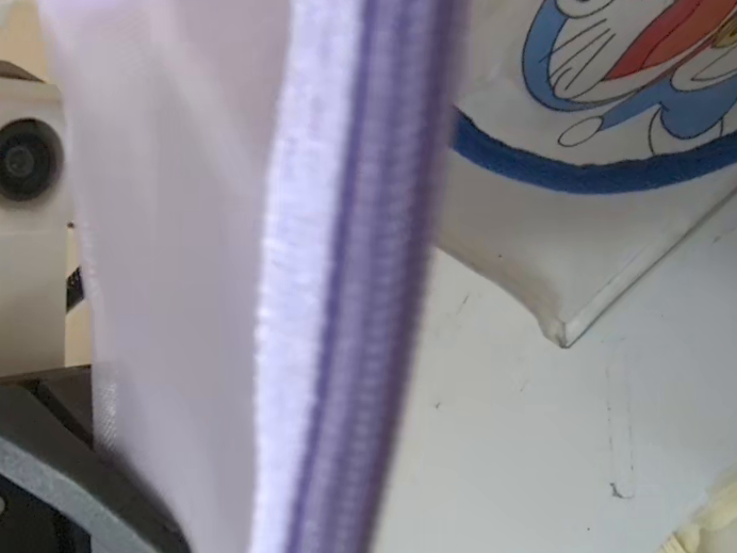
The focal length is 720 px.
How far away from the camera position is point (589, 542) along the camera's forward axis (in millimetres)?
418

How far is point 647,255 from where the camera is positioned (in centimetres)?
46.7

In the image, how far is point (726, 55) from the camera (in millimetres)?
398

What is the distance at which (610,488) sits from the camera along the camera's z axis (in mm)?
424

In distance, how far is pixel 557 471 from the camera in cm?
45.5

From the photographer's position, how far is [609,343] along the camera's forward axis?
0.469 m

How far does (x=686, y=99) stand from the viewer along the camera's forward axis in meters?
0.407

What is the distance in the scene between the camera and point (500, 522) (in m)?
0.469
